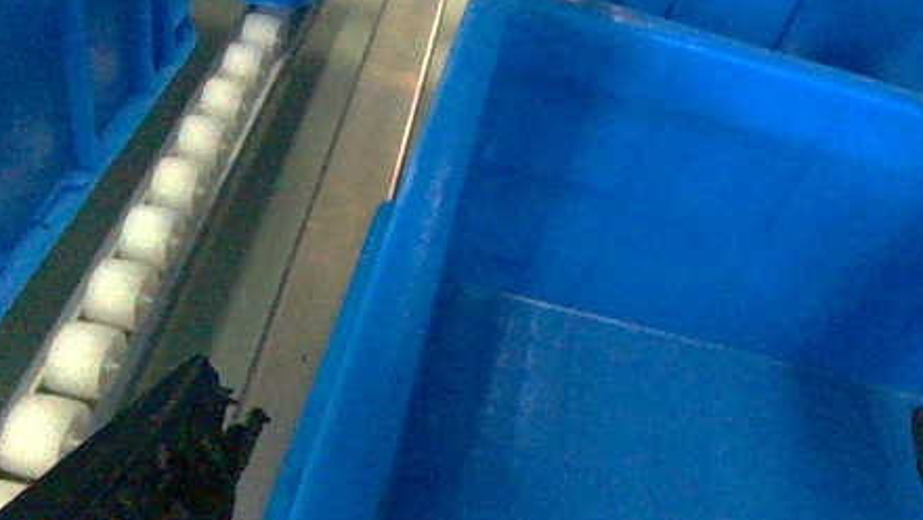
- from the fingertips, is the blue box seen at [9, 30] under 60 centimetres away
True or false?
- True
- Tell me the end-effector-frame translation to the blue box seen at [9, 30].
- 18.8 centimetres to the left / 3.1 centimetres down / 21.6 centimetres forward
